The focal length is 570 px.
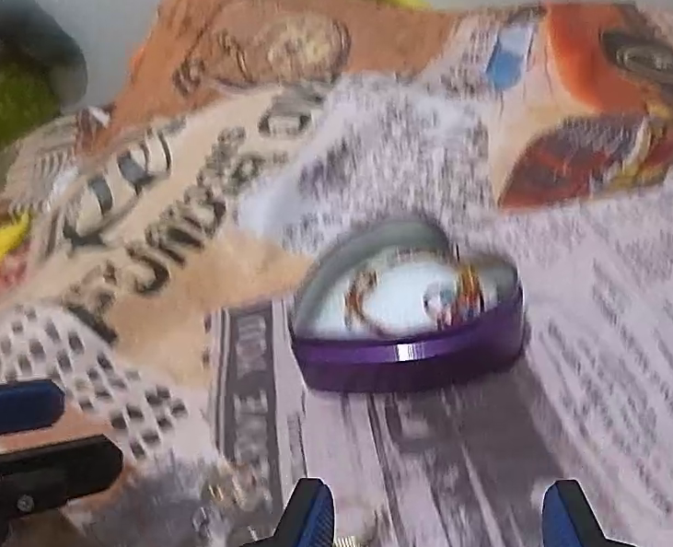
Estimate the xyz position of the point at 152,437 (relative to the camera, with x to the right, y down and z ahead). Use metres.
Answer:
(-0.085, 0.070, 0.239)

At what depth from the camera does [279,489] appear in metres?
0.20

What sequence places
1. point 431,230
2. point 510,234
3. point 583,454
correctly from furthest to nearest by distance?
point 510,234
point 431,230
point 583,454

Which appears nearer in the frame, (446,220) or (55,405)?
(55,405)

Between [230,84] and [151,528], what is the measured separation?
0.51 meters

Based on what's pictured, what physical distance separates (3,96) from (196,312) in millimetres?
1596

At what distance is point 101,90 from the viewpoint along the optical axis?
1692 mm

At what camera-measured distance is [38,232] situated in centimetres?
41.2

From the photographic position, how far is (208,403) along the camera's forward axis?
0.26 meters

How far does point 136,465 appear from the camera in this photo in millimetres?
224

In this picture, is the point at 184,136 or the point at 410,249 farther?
the point at 184,136

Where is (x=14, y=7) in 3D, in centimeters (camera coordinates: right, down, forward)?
(-97.1, -80.5, 135.0)

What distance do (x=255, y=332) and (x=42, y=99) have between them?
5.696 ft

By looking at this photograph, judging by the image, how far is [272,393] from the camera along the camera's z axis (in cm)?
25.3

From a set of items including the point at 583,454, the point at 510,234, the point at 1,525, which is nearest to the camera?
the point at 1,525

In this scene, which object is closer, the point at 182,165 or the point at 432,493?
the point at 432,493

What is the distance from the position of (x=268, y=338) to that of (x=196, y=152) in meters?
0.20

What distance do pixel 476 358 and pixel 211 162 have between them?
10.76 inches

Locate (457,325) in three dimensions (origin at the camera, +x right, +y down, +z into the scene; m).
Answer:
(0.047, 0.020, 0.220)

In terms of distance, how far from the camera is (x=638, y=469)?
172 millimetres

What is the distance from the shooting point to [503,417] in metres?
0.21

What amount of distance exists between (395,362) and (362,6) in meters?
0.71

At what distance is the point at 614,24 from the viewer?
61.3cm
